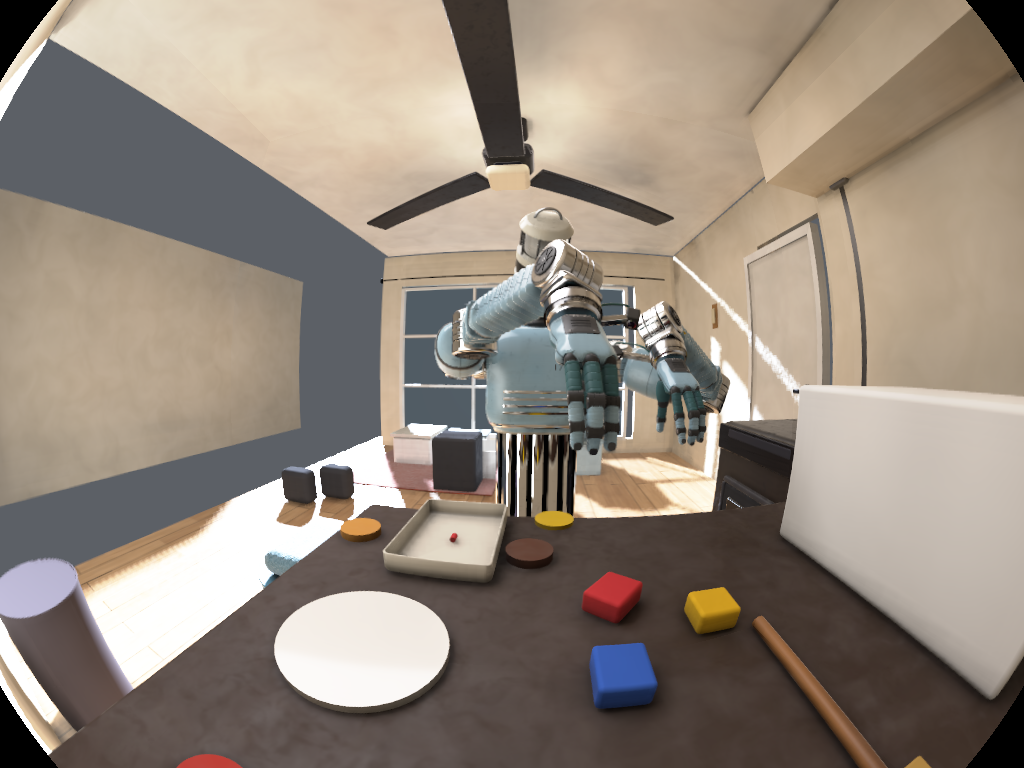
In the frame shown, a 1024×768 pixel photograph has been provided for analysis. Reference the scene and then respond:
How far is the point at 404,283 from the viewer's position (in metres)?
4.748

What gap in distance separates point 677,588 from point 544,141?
2.623 m

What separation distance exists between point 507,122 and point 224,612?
272.0 cm

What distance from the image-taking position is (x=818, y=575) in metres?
0.317

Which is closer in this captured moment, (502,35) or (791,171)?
(502,35)

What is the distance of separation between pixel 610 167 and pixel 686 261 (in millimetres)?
2116

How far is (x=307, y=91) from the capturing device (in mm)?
1331

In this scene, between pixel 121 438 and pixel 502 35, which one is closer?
pixel 502 35

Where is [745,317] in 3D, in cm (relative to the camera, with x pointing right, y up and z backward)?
(207.5, 59.1, -268.2)

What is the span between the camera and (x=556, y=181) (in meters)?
2.076

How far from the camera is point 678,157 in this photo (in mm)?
2101

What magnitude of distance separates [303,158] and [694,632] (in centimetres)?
318.9

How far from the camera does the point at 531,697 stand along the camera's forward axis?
0.727ft

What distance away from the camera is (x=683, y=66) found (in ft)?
3.899

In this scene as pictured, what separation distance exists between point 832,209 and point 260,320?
22.003 feet

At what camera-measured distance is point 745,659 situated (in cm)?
22.2

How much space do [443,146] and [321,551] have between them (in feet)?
8.580

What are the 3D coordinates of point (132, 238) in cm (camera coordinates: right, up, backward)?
(-417.0, 159.9, -208.5)

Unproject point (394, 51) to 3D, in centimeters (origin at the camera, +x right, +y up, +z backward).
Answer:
(-59.0, 167.0, -117.8)

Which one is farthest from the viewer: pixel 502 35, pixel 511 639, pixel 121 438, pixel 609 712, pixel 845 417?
pixel 121 438

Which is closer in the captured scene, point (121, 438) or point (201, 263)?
point (121, 438)

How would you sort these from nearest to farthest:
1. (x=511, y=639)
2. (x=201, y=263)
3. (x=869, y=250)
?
(x=511, y=639) < (x=869, y=250) < (x=201, y=263)

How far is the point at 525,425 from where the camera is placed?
0.916 meters
